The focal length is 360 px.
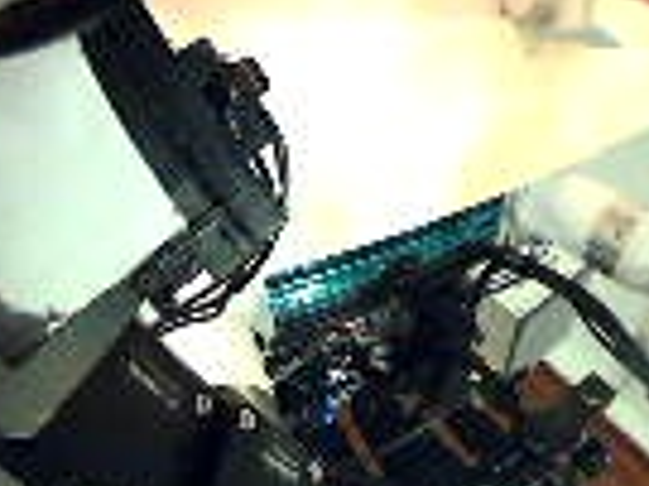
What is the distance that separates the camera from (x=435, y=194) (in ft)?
1.08

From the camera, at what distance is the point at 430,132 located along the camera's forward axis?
28.6cm

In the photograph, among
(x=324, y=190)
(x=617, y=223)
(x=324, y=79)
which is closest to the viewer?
(x=324, y=79)

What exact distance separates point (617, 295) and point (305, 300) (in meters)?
1.33

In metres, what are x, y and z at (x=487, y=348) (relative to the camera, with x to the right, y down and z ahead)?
(0.587, 0.412, 1.300)

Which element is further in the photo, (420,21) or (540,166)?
(540,166)

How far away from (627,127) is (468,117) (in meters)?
0.40

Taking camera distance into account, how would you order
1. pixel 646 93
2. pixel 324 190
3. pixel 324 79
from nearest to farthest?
pixel 324 79
pixel 324 190
pixel 646 93

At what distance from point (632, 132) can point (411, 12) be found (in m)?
0.52

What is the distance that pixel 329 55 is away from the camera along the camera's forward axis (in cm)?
21.4

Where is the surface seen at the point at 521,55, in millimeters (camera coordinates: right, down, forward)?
(188, -162, 282)

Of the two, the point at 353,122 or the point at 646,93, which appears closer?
the point at 353,122

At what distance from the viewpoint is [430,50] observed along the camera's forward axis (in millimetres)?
242

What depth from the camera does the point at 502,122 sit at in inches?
12.50

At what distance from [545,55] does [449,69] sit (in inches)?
5.35

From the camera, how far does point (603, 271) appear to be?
0.37 metres

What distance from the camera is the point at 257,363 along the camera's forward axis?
0.971ft

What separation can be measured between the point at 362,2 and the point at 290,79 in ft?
0.23

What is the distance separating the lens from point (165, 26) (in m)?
0.17

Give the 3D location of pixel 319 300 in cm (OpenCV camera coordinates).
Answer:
(-0.5, 6.5, 41.4)

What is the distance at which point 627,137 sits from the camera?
1.549 ft

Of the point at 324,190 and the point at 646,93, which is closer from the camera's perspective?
the point at 324,190

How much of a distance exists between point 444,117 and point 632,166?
1089 millimetres
